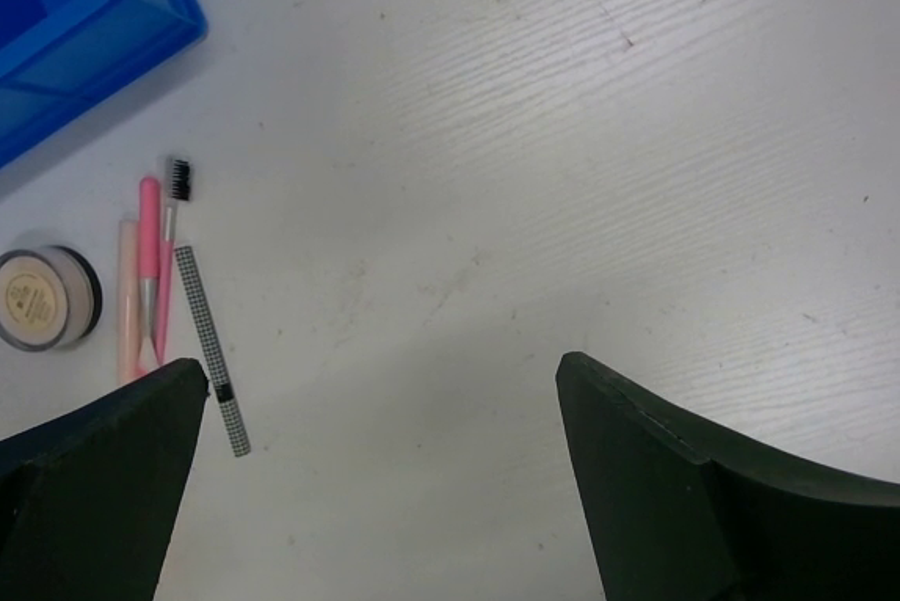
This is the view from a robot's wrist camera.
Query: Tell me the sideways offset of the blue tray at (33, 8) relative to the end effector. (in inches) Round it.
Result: For the blue tray at (33, 8): 8in to the left.
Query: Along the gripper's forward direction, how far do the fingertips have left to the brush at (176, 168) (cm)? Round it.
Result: It's 20cm.
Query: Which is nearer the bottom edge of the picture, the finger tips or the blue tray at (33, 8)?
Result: The finger tips are nearer the bottom of the picture than the blue tray at (33, 8).
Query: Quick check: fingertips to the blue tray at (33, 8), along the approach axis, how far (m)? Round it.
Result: About 0.26m along the axis.
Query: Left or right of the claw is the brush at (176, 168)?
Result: Pretty sure it's left.
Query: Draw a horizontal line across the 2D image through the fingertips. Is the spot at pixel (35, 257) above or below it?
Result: The spot at pixel (35, 257) appears above the fingertips in the 2D image.
